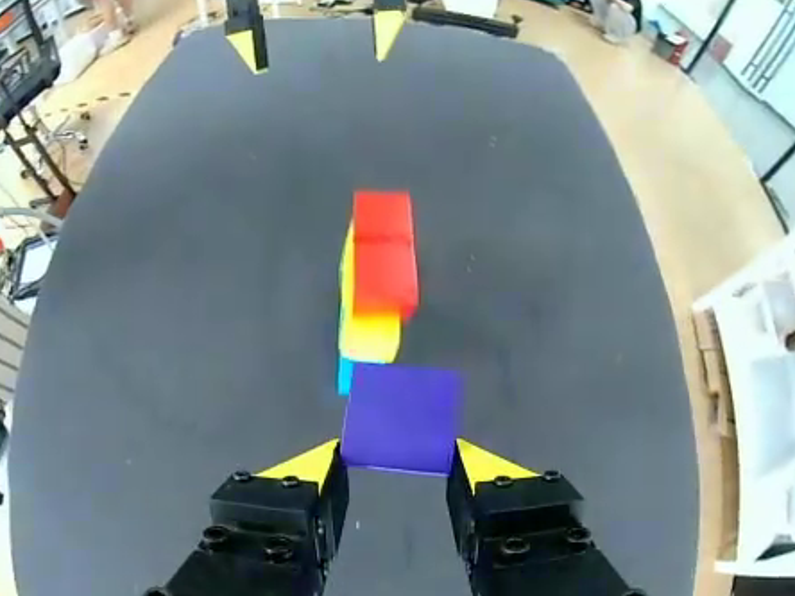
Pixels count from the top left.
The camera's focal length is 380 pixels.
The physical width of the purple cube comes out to thirty millimetres.
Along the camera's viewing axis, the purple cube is ninety-six millimetres out.
